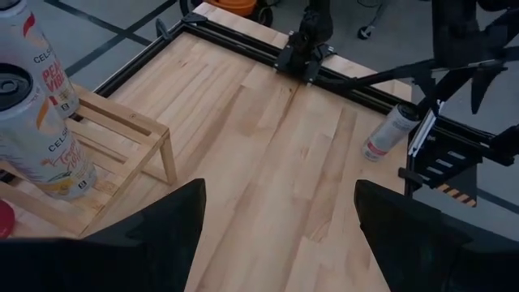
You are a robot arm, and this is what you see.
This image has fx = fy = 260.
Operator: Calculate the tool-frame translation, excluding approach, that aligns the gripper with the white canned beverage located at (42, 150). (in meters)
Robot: In the tool frame, pointing the fingers straight at the white canned beverage located at (42, 150) calls for a shift of 0.206 meters left and 0.026 meters down.
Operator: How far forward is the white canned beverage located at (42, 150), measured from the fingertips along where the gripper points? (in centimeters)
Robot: The fingertips would draw level with the white canned beverage located at (42, 150) after a forward move of 12.0 centimeters.
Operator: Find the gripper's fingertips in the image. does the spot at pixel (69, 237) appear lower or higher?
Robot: The spot at pixel (69, 237) is lower in the image.
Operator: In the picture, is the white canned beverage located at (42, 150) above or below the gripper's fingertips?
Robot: The white canned beverage located at (42, 150) appears above the gripper's fingertips in the picture.
